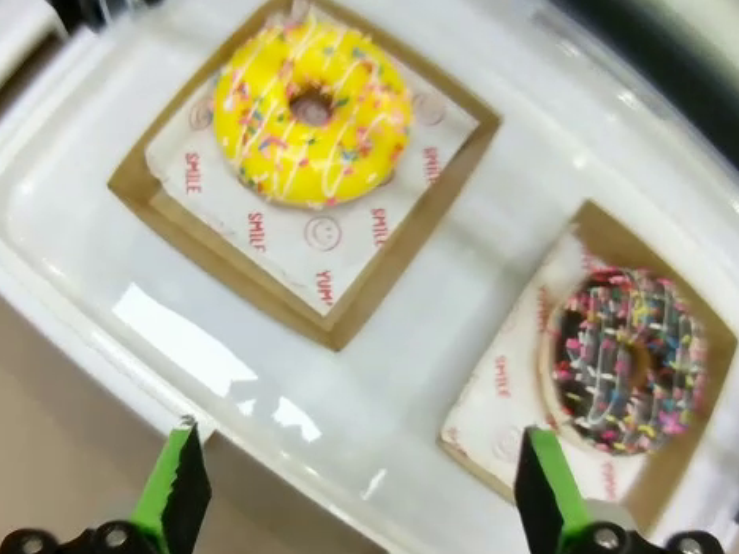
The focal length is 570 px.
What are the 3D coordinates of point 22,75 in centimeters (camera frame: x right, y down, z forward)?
(-19.2, -11.4, 26.5)

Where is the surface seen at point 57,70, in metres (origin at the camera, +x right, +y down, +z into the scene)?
(-0.157, -0.106, 0.248)

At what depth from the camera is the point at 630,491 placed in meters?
0.28

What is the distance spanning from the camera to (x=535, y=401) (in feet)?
0.90

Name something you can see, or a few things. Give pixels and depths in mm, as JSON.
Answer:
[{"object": "yellow sprinkled donut", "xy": [310, 111], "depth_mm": 263}]

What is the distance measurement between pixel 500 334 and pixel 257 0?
8.59 inches

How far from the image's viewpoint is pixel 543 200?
0.983 ft

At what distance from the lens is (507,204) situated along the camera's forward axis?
295mm

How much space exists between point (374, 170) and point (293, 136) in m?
0.04

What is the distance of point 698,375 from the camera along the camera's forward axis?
264 millimetres

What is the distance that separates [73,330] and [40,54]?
16.3 centimetres

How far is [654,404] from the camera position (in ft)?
0.83

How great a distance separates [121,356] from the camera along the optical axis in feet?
0.76

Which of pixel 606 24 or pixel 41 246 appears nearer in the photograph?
pixel 606 24

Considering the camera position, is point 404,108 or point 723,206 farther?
point 723,206

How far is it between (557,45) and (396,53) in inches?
4.62

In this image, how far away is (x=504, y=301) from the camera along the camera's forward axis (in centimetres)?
28.6
